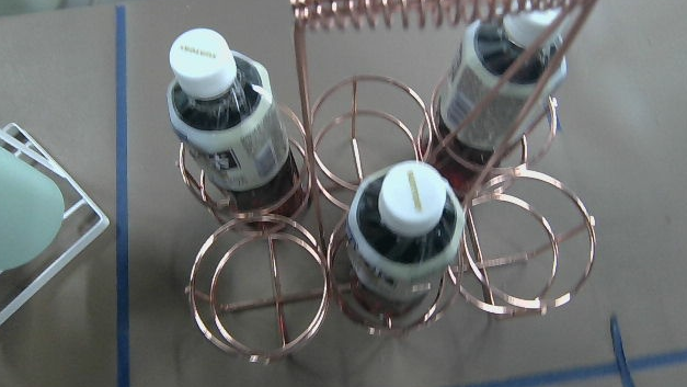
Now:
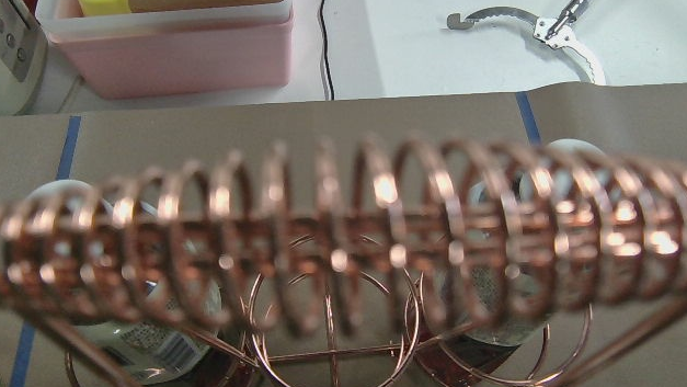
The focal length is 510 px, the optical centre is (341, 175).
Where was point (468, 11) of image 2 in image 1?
out of view
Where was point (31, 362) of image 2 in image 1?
[129, 203]
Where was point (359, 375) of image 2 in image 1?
hidden
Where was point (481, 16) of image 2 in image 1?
out of view
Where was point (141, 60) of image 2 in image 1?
out of view
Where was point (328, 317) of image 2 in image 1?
[356, 154]
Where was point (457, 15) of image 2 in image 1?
out of view
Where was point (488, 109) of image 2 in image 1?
out of view
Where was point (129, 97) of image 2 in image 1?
out of view
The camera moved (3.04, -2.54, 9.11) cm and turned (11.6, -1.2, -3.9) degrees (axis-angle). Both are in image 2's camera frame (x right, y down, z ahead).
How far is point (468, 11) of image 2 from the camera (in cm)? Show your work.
In image 1: out of view, so can't triangulate
Depth ≈ 66.7 cm
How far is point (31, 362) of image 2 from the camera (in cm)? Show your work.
In image 1: (129, 203)
Lens distortion: small
Without the rotation = (129, 203) rotated by (-11.6, 1.2, 3.9) degrees = (130, 294)
Parallax in x = 130 - 31 = 99 px
Pixels from centre = 130 - 341 = -211 px
Depth = (focal length · move right - pixels from centre · move ahead) / parallax = (510 · 3.04 - (-211) · 9.11) / 99 = (1550.4 - (-1922.21)) / 99 = 3472.61 / 99 = 35.1 cm
